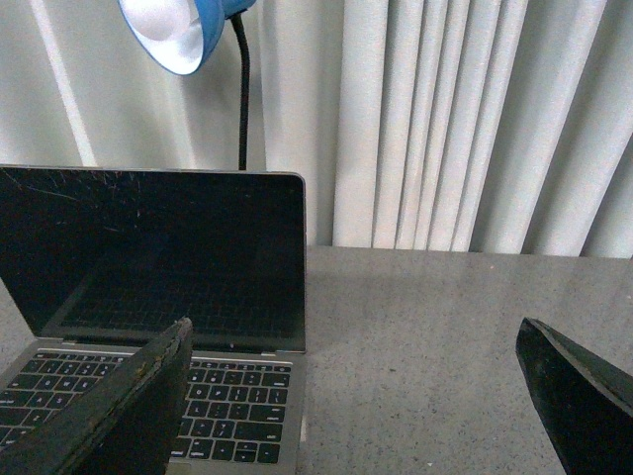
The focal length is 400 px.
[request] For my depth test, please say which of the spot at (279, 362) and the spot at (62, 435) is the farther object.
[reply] spot at (279, 362)
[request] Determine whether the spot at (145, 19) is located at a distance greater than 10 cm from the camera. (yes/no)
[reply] yes
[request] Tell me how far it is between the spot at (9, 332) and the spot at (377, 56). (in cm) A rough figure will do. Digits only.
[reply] 54
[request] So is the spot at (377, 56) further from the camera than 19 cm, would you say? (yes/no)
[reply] yes
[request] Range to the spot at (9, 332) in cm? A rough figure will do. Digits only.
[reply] 46
